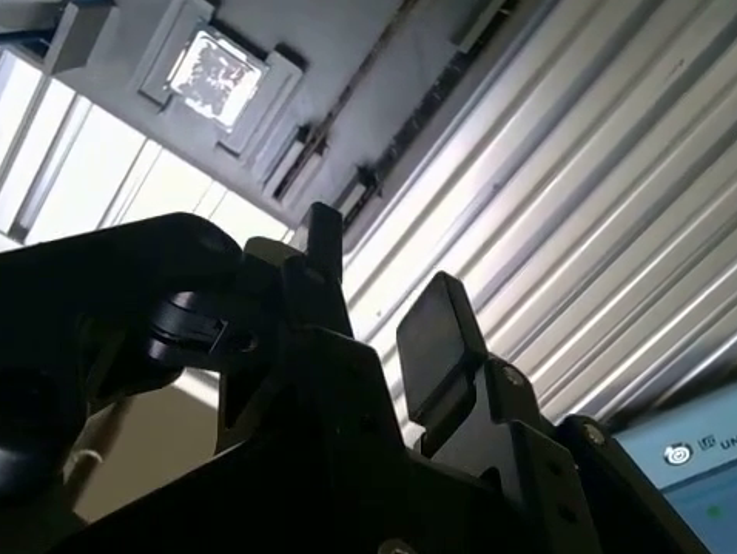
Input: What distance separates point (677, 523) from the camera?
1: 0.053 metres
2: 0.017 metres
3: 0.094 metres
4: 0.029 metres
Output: 3: 0.094 metres
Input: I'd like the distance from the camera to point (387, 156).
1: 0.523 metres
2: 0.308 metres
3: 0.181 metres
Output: 2: 0.308 metres
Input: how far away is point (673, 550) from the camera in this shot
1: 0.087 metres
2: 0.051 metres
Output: 1: 0.087 metres
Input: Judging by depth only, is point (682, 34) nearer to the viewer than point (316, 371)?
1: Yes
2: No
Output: 2: No
